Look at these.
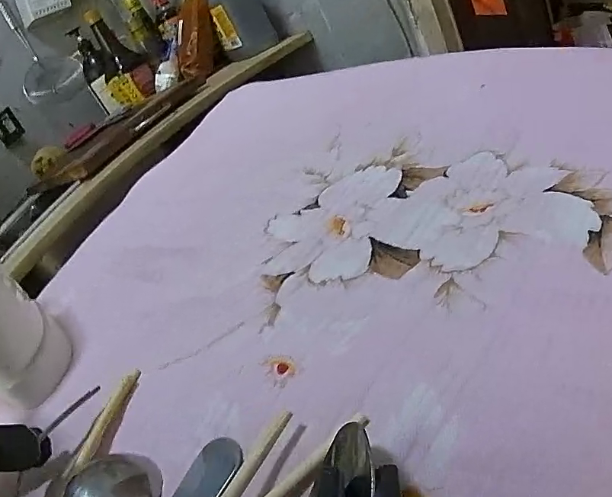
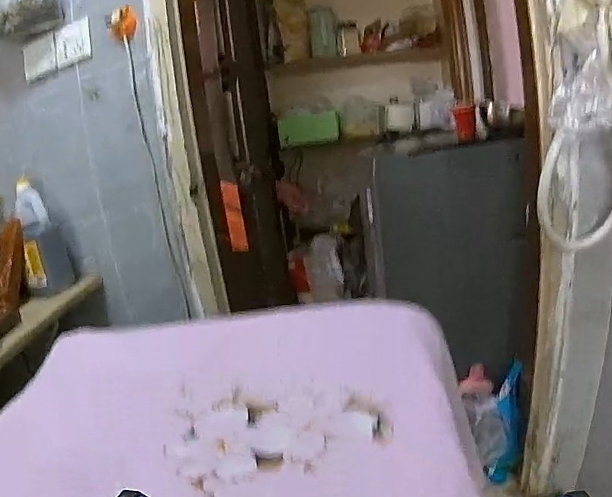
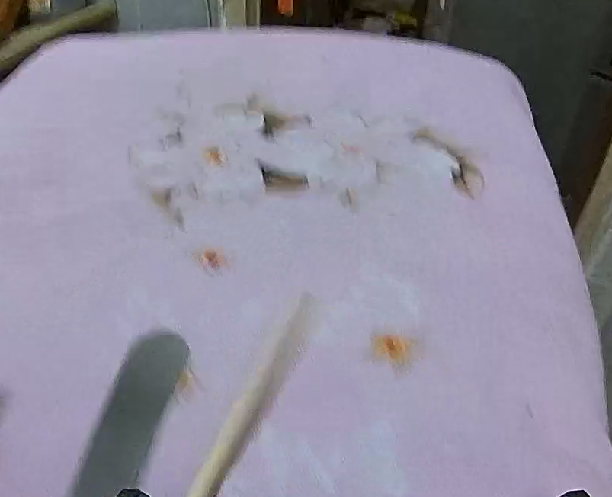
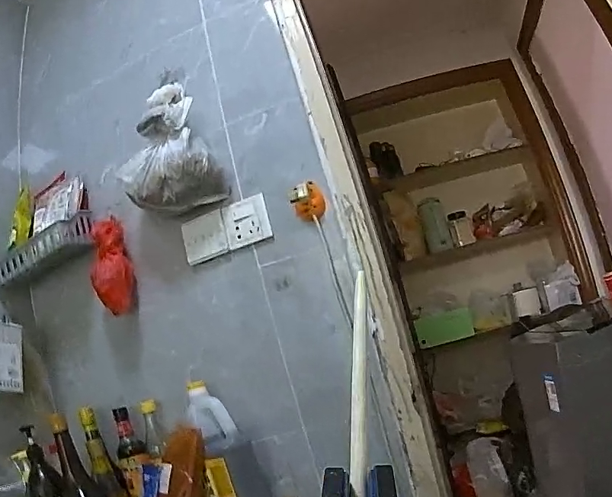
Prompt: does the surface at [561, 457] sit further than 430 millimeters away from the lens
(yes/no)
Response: Yes.

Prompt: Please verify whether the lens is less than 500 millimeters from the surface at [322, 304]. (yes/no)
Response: No.

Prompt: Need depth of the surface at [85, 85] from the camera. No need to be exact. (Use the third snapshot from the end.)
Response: Roughly 845 millimeters.

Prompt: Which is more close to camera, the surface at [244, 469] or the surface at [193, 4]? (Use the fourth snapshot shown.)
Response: The surface at [244, 469] is closer.

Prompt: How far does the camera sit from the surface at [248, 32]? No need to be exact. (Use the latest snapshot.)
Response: It's about 941 millimeters away.

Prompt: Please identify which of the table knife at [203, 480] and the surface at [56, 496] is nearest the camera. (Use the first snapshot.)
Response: The table knife at [203, 480] is nearer.

